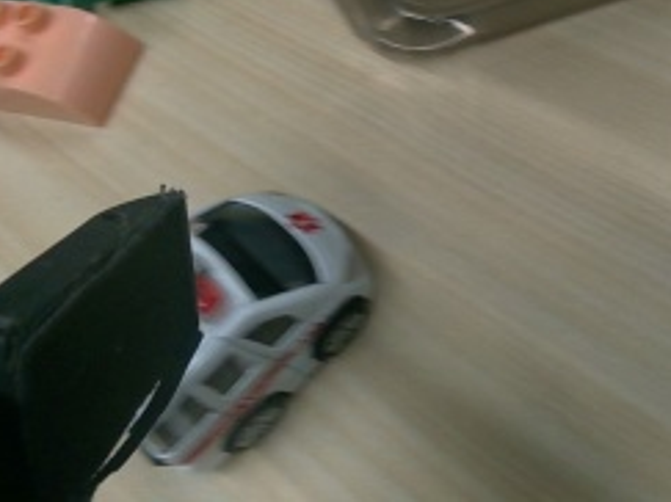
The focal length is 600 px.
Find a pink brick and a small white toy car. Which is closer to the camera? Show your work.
Pink brick: pixel (40, 53), depth ≈ 18.1 cm
Small white toy car: pixel (258, 318), depth ≈ 12.4 cm
Comparison: 12.4 < 18.1
Answer: small white toy car
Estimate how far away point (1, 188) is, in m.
0.19
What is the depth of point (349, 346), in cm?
14.8
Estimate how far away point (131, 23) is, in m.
0.21
